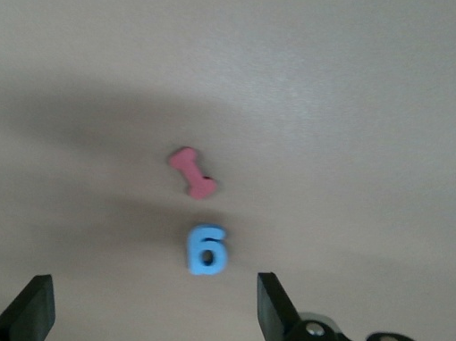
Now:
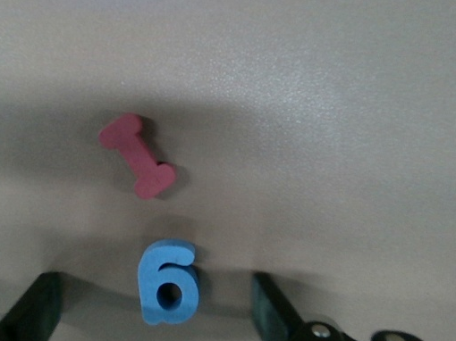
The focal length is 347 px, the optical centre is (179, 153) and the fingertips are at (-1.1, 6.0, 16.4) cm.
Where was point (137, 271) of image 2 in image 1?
[186, 241]
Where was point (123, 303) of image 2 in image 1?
[175, 258]
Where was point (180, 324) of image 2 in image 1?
[215, 274]
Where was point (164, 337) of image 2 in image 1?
[201, 283]
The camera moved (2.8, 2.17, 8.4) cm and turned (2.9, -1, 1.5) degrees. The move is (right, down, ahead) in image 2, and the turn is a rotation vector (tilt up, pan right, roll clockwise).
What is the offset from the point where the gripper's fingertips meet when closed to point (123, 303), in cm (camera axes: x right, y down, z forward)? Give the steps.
Match in image 1: (175, 258)
Lens distortion: small
Corrected for the turn = (175, 258) rotated by (-2.9, 1, -1.5) degrees = (184, 277)
Disparity in x = 184 - 123 = 61 px
Pixels from centre = 184 - 179 = 5 px
Depth = (focal length × move right - pixels from centre × move ahead) / disparity = (347 × 2.8 - 5 × 8.4) / 61 = (971.6 - 42) / 61 = 929.6 / 61 = 15.2 cm
Right of the camera = (x - centre x) × depth / focal length = (123 - 179) × 15.2 / 347 = -2.5 cm
Down from the camera = (y - centre y) × depth / focal length = (303 - 153) × 15.2 / 347 = 6.6 cm
Offset = (right, down, depth) - fingertips = (-2.5, 6.6, 15.2) - (-1.1, 6.0, 16.4) = (-1.4, 0.6, -1.2) cm
Is that point where the fingertips would close? yes
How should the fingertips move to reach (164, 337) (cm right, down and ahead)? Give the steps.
Match in image 1: (201, 283)
Lens distortion: small
Corrected for the turn = (201, 283) rotated by (-2.9, 1, -1.5) degrees = (211, 303)
Disparity in x = 211 - 164 = 47 px
Pixels from centre = 211 - 179 = 32 px
Depth = (focal length × move right - pixels from centre × move ahead) / disparity = (347 × 2.8 - 32 × 8.4) / 47 = (971.6 - 268.8) / 47 = 702.8 / 47 = 15.0 cm
Right of the camera ≈ -0.7 cm
Down from the camera ≈ 8.1 cm
Offset = (right, down, depth) - fingertips = (-0.7, 8.1, 15.0) - (-1.1, 6.0, 16.4) = (0.4, 2.1, -1.4) cm
Is that point where the fingertips would close? no
